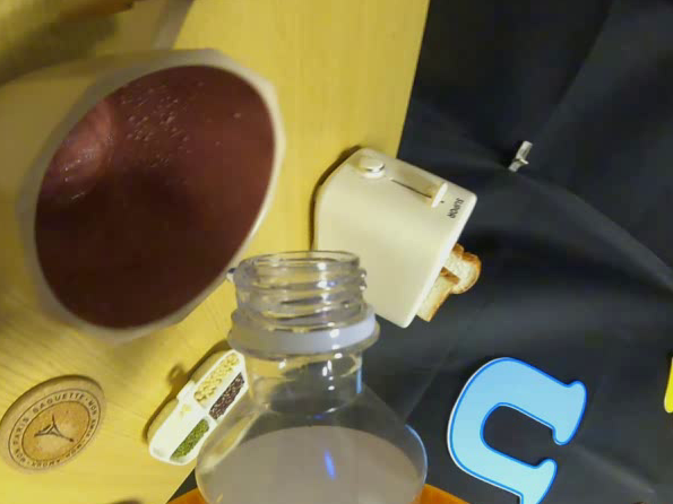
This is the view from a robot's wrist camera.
I need to know which is nearer the camera, the coaster at pixel [50, 424] or point [391, 436]. Answer in a sentence. Point [391, 436] is closest.
Is the separation between the bottle at pixel [311, 470] and the camera under 10 centimeters? Yes.
How far is the toaster at pixel [395, 233] from where the picture was taken? Tell me briefly. Somewhere near 37.5 centimeters.
Compute the depth of point [281, 209] in camera coordinates. Answer in a sentence. It's roughly 37.4 centimeters from the lens.
Need depth of point [557, 361] from the camera. Answer in a sentence. It's about 67.8 centimeters away.
What is the depth value of point [187, 502]? Tell me briefly. Close to 9.3 centimeters.
What depth would a depth sensor at the camera report for point [617, 219]? Tell me briefly. Roughly 92.9 centimeters from the viewpoint.
What depth does the camera see point [365, 474] at? Answer in a sentence. It's 7.3 centimeters away.
